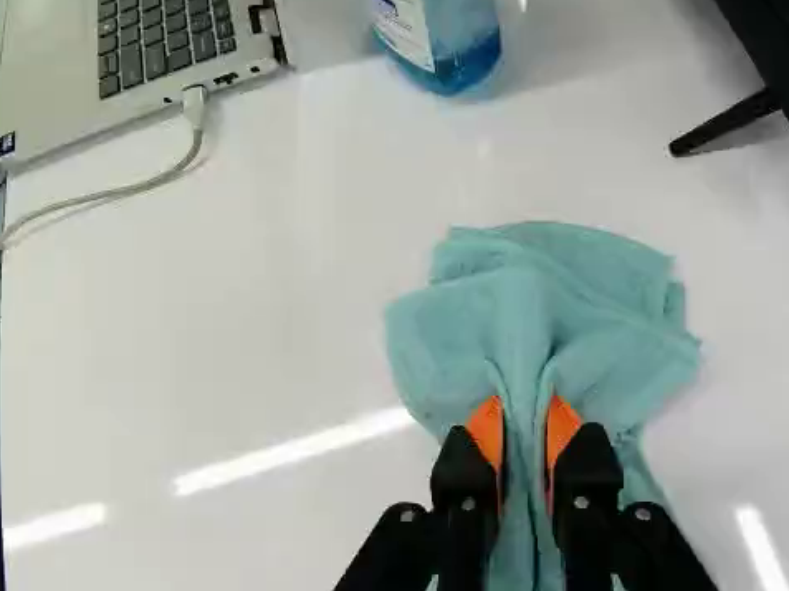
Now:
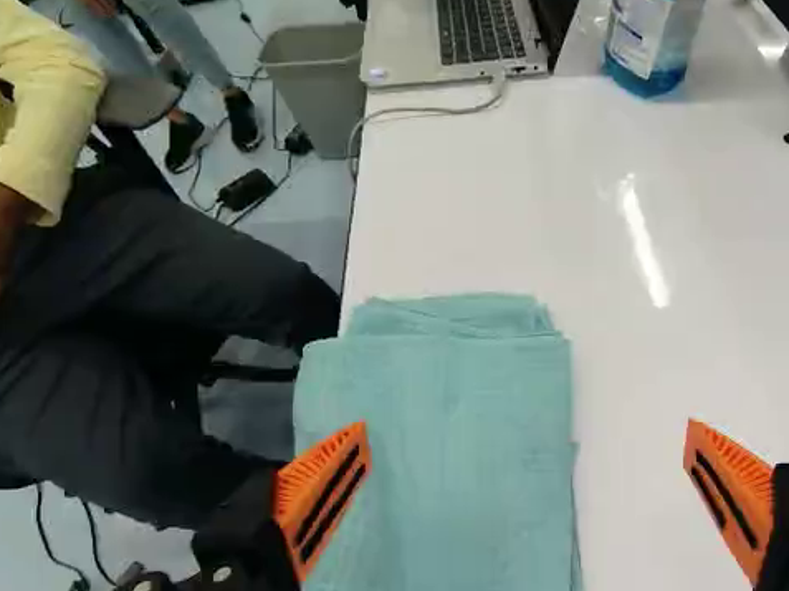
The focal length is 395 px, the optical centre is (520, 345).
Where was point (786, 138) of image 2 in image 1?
[673, 147]
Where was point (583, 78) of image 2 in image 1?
[342, 67]
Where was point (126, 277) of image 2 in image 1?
out of view
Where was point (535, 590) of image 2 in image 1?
out of view
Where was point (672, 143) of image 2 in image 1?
[493, 192]
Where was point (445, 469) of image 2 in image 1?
out of view
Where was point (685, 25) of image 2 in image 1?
out of view
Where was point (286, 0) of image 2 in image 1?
out of view
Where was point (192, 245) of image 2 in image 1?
out of view
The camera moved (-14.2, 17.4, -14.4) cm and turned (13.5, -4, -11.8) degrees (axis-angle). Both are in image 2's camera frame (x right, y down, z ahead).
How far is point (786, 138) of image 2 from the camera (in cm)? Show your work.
Match in image 1: (673, 147)
Lens distortion: small
Corrected for the turn = (673, 147) rotated by (-13.5, 4, 11.8) degrees = (719, 284)
Shift in y = 284 - 138 = 146 px
Pixels from centre = 284 - 345 = -61 px
Depth = (focal length * move down - pixels from centre * move ahead) / shift = (395 * 17.4 - (-61) * (-14.4)) / 146 = (6873 - 878.4) / 146 = 5994.6 / 146 = 41.1 cm
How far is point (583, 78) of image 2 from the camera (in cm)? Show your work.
Match in image 1: (342, 67)
Lens distortion: small
Corrected for the turn = (342, 67) rotated by (-13.5, 4, 11.8) degrees = (437, 170)
Shift in x = 437 - 583 = -146 px
Pixels from centre = 437 - 520 = -83 px
Depth = (focal length * move right - pixels from centre * move ahead) / shift = (395 * (-14.2) - (-83) * (-14.4)) / (-146) = (-5609 - 1195.2) / (-146) = -6804.2 / (-146) = 46.6 cm
